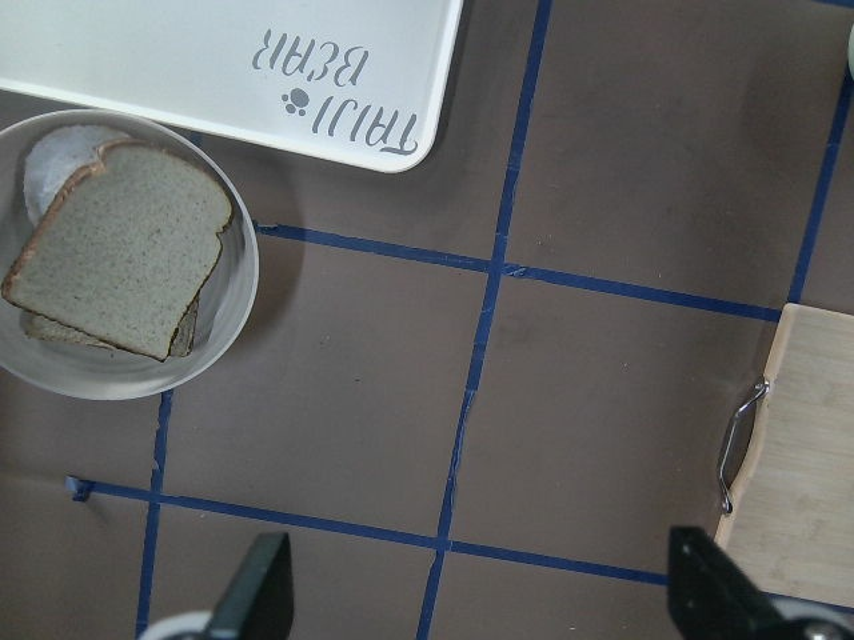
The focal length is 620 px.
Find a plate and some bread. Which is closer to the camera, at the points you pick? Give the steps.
Plate: at (70, 370), depth ≈ 47.1 cm
Bread: at (114, 266), depth ≈ 41.6 cm
Depths: 41.6 < 47.1
Answer: bread
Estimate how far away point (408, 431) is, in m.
0.508
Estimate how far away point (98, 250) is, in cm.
41.1
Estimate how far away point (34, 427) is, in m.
0.509
